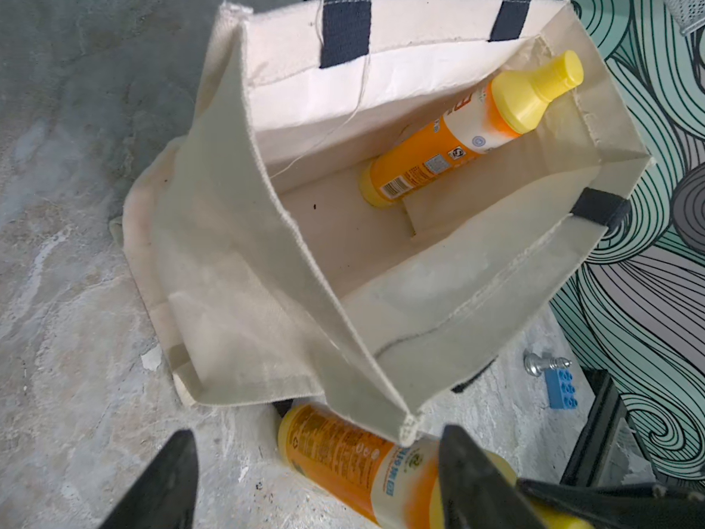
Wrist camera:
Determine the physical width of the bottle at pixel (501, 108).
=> 0.050 m
